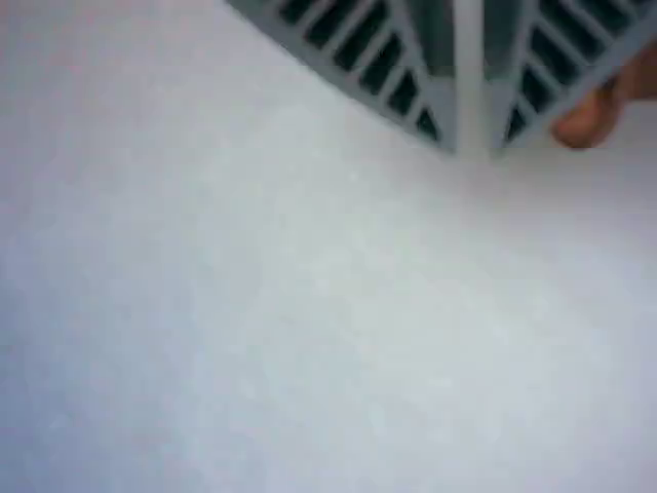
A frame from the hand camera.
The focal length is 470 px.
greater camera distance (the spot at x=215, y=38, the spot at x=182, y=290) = the spot at x=182, y=290
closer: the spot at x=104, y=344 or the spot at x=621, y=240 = the spot at x=621, y=240
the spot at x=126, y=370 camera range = 15.9 cm
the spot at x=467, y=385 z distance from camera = 15.1 cm
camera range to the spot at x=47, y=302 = 15.1 cm
